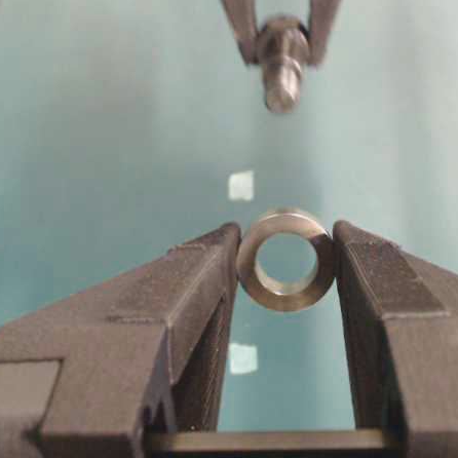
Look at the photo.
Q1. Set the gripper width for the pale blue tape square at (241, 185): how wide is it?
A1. 12 mm

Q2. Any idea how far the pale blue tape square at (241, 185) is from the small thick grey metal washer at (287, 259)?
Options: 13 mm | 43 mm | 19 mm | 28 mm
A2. 43 mm

